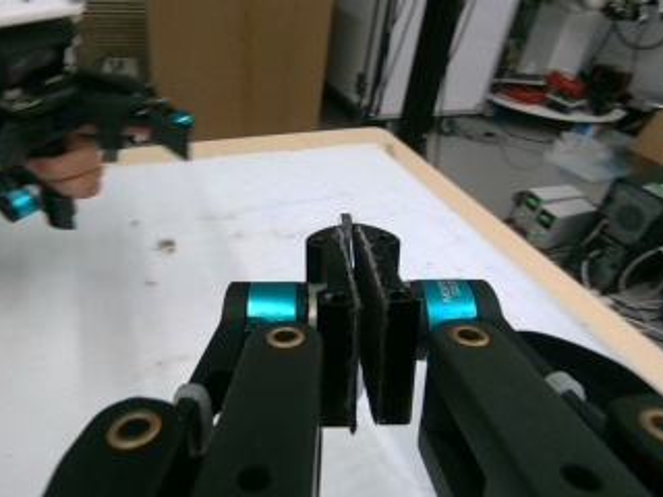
Prompt: Has point (13, 214) got more than 0.4 m of space between it and the camera?
Response: Nope

Prompt: Has point (541, 235) got more than 1.1 m of space between it and the camera?
Response: Yep

Prompt: Has point (152, 32) got more than 0.84 m of space between it and the camera?
Response: Yep

Prompt: Has point (334, 324) got more than 0.052 m of space between it and the camera?
Response: Yep

Prompt: Has point (622, 168) got more than 4 m of space between it and the camera?
Response: Nope

Prompt: Has point (355, 328) got more than 0.04 m of space between it and the camera?
Response: Yep

Prompt: What's the distance between point (152, 32) and point (334, 324) in metres? Round it.
Response: ~1.9 m

